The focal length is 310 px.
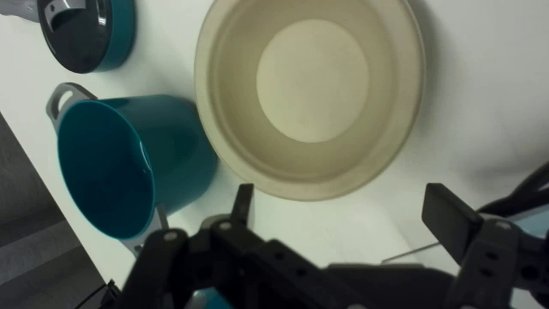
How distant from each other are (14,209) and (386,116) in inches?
28.39

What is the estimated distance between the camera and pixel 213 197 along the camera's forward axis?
0.995ft

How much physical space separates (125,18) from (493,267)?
317 mm

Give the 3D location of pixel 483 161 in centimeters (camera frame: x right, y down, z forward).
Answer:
(12.7, 0.4, 19.3)

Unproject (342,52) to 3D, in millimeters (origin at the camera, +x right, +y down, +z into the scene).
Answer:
(46, -69, 213)

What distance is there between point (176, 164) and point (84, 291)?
607 millimetres

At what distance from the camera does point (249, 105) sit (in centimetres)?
25.1

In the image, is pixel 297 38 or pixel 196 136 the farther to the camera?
pixel 196 136

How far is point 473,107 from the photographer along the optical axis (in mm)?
188

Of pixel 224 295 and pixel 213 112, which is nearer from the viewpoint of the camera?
pixel 224 295

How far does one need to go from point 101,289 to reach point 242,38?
413mm

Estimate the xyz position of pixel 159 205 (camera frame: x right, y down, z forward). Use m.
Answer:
(-0.084, 0.037, 0.228)

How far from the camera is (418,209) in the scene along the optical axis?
0.217 meters

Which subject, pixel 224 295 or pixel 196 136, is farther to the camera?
pixel 196 136

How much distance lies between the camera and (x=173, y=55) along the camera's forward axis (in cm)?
28.7

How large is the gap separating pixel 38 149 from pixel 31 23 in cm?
16.8

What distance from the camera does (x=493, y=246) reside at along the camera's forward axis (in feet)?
0.312

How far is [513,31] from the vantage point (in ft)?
0.563

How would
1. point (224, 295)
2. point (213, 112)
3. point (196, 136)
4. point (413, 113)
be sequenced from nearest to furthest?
point (224, 295) → point (413, 113) → point (213, 112) → point (196, 136)

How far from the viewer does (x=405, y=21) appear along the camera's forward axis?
0.529ft

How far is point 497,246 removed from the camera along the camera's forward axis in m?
0.095

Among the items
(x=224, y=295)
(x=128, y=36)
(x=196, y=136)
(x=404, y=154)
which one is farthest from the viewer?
(x=128, y=36)

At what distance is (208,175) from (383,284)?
210 mm
